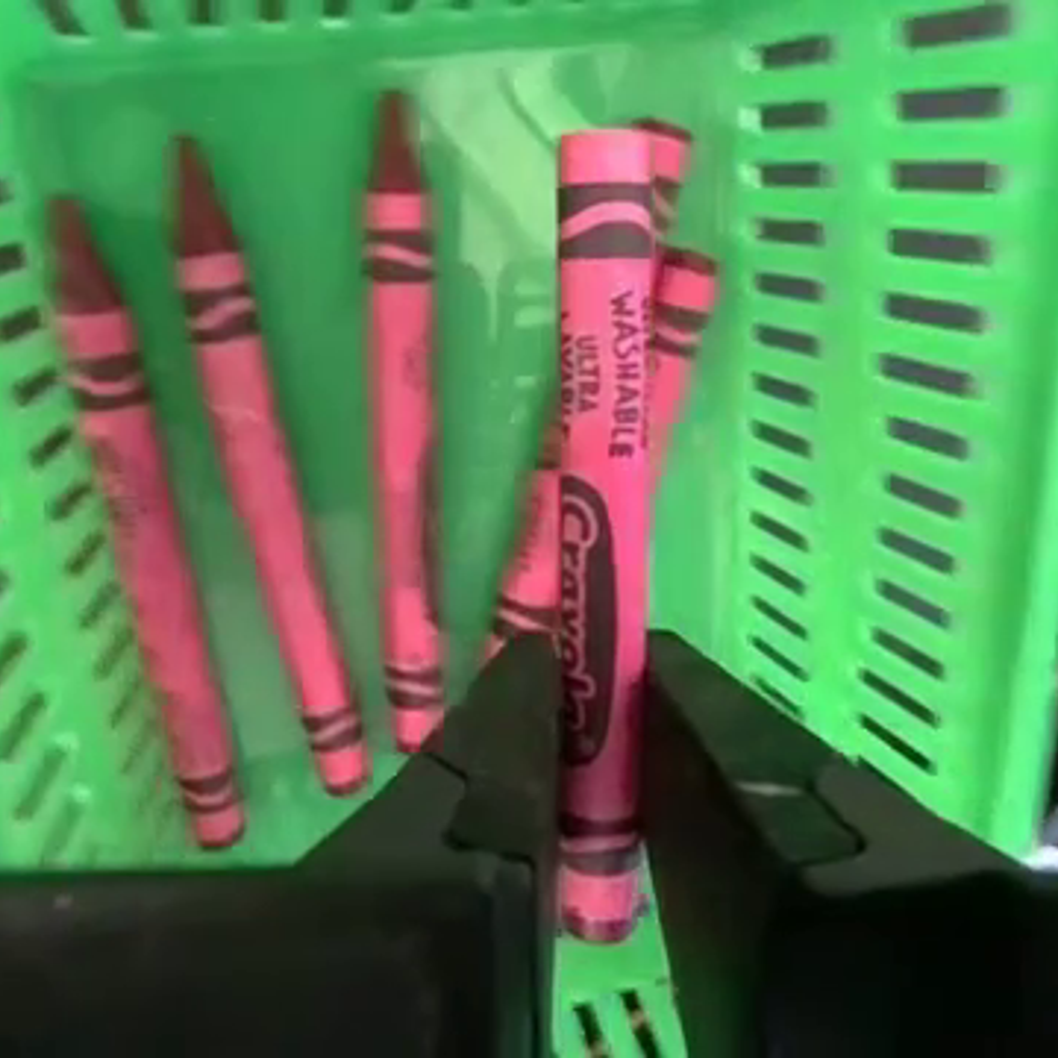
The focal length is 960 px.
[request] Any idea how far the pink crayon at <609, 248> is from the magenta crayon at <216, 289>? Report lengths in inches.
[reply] 2.1 inches
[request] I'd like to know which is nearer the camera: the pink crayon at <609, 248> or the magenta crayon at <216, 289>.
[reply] the pink crayon
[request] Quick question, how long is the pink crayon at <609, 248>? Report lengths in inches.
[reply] 3.1 inches
